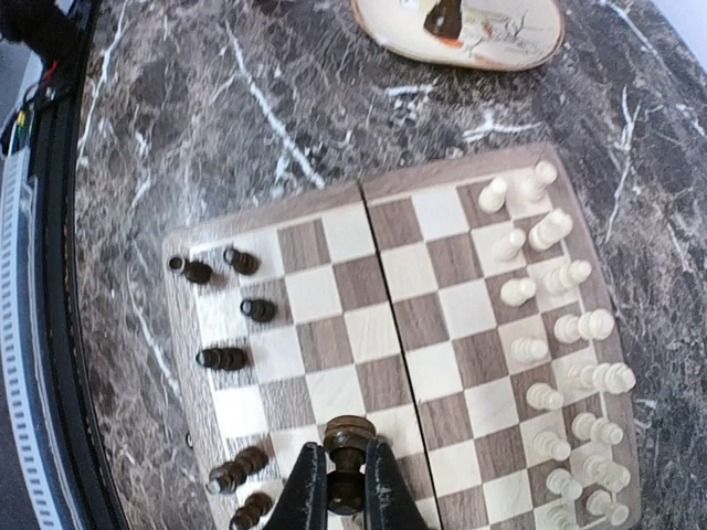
> Roughly how far is point 441,49 from point 671,274 in the actual scene (metres)? Round it. Use a full sentence.
The estimated distance from point 671,274 to point 441,49 is 0.27 m.
> Estimate how far from the lens point 441,49 is. Use metres. Round it. Use a full sentence.
Seen from the camera, point 441,49 lies at a depth of 0.27 m.
> In this picture, how far from the camera is point 463,141 (metres)? Round it. Use a full sentence.
Point 463,141 has a depth from the camera of 0.27 m.
> Point 396,199 vs point 130,88, which is nearer the lens? Use a full sentence.
Of point 396,199 and point 130,88, the lower depth value goes to point 396,199.
